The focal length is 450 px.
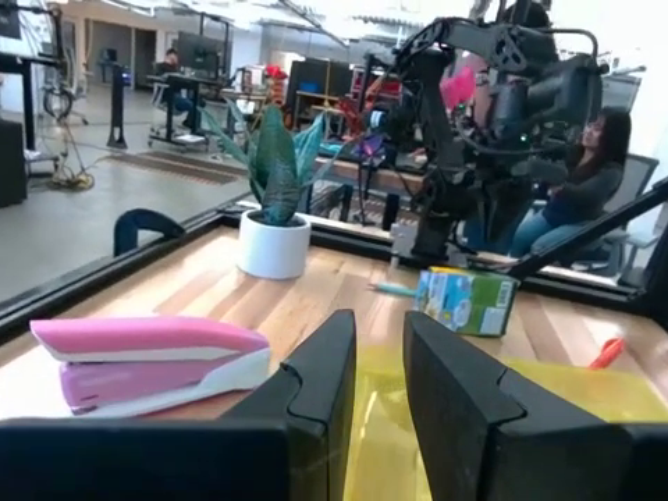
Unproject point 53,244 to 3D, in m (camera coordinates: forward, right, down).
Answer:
(2.713, -1.671, -0.037)

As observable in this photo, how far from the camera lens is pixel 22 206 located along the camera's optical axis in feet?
10.66

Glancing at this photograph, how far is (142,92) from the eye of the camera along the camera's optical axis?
5.04 metres

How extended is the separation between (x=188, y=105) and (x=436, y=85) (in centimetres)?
472.4

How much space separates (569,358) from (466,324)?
12.7cm

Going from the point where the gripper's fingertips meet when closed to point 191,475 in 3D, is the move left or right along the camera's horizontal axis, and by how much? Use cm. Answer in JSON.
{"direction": "left", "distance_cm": 2.4}

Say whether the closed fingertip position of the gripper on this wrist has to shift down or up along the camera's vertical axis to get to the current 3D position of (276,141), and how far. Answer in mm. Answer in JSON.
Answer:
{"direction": "up", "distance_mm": 153}

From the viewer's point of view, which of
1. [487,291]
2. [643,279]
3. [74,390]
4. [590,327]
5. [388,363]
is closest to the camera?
[74,390]

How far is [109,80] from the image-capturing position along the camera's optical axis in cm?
471.7

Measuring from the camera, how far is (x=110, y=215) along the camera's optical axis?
10.934 feet

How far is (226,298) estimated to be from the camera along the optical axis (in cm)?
54.4

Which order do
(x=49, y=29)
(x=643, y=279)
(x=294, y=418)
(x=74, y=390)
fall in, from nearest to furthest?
1. (x=294, y=418)
2. (x=74, y=390)
3. (x=643, y=279)
4. (x=49, y=29)

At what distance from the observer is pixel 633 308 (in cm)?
68.7

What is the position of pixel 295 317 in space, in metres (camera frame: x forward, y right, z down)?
(0.523, -0.044, 0.078)

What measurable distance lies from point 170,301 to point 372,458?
300 millimetres

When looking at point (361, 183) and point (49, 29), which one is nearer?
point (361, 183)

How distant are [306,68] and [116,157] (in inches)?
95.37

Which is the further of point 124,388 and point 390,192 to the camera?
point 390,192

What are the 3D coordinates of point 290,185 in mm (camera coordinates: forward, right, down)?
(593, -57, -84)

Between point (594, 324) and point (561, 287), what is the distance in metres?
0.09

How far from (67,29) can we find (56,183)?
1.39 metres

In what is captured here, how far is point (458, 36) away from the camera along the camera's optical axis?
0.61 meters

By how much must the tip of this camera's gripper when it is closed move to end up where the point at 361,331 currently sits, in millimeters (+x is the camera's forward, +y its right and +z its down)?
(407, 18, 73)

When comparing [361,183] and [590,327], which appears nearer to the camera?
[590,327]

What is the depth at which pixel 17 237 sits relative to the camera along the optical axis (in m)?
2.73

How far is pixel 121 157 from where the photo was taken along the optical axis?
5.02 metres

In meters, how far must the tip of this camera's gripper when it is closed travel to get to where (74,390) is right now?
0.28
